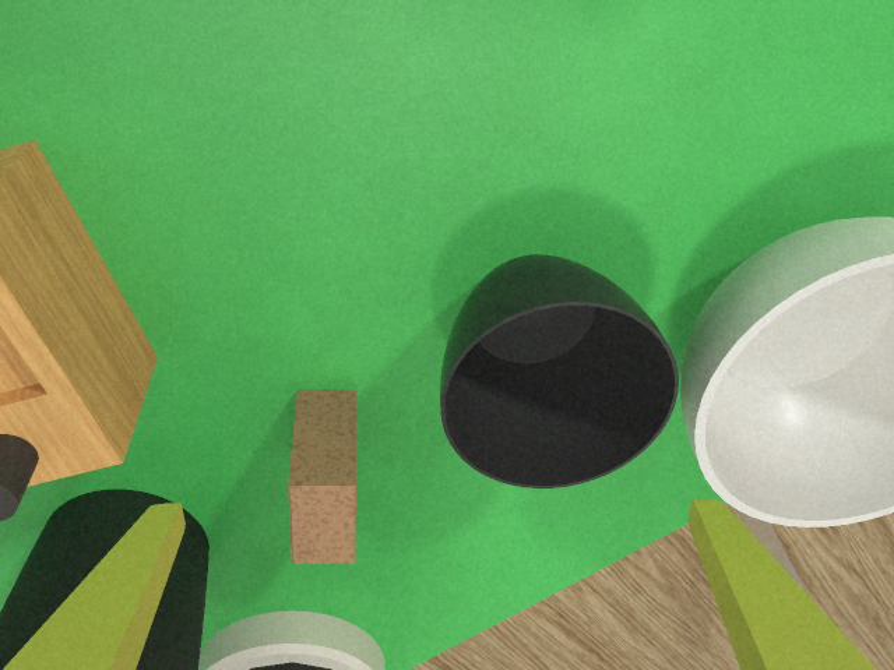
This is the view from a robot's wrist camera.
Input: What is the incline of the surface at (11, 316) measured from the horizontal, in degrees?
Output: 0 deg
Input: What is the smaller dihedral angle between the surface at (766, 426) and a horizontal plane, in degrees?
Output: 53 deg
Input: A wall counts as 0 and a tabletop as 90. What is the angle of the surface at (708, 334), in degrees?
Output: 8 deg
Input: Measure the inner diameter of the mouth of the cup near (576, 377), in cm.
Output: 7cm
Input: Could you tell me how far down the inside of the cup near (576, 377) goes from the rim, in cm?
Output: 5cm
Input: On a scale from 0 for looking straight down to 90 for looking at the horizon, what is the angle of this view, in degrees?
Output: 35 deg
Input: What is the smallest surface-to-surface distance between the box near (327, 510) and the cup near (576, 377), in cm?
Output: 3cm
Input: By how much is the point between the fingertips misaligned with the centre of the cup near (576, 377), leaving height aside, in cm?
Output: 7cm
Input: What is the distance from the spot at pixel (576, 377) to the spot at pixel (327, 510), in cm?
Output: 10cm
